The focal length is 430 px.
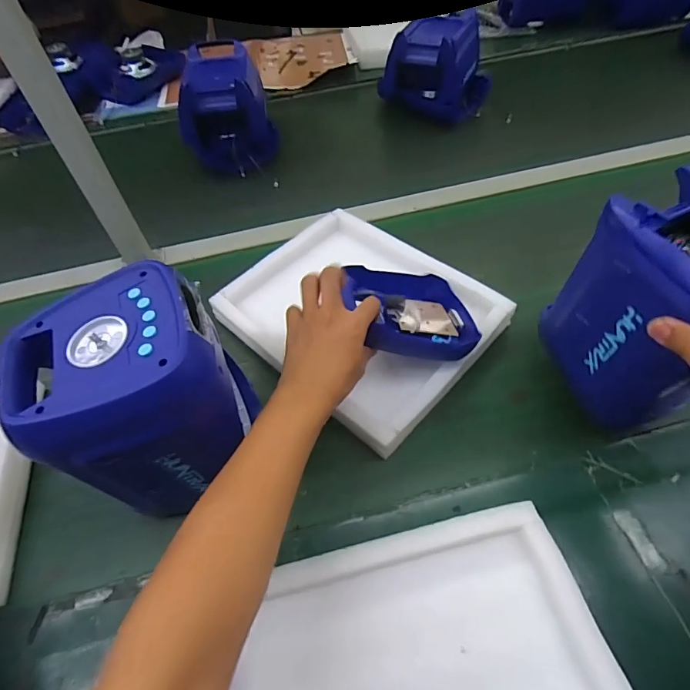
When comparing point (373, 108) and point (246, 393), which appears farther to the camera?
point (373, 108)

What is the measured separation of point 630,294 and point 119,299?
1.517 feet

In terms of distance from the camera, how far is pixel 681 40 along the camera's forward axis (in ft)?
3.873

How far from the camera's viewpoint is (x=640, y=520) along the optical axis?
0.470m

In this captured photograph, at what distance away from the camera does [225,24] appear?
1840mm

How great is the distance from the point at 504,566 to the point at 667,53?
147.7 centimetres

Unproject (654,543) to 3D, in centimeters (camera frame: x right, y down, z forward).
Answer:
(32.5, 20.8, 45.5)

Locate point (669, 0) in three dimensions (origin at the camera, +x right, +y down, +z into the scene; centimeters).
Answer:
(96.8, -102.8, 129.3)

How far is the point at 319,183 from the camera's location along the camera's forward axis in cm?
98.4

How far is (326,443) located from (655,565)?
367 millimetres

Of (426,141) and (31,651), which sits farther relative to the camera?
(426,141)

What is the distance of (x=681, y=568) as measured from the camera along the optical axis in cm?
43.9

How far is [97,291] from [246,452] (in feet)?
0.666

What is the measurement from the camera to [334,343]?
43.4cm

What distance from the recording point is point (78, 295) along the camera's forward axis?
0.396 metres

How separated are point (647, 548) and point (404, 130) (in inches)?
36.75

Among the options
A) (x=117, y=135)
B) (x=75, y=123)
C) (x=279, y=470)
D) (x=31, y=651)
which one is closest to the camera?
(x=279, y=470)

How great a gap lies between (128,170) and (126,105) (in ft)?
0.570

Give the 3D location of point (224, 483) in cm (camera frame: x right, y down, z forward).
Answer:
(-9.7, 11.1, 34.8)

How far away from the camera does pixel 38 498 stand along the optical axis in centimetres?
53.0

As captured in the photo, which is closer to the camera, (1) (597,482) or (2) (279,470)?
(2) (279,470)

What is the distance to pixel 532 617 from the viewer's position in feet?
1.328

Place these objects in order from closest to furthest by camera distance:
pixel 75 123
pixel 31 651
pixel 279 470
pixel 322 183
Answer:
1. pixel 279 470
2. pixel 31 651
3. pixel 75 123
4. pixel 322 183
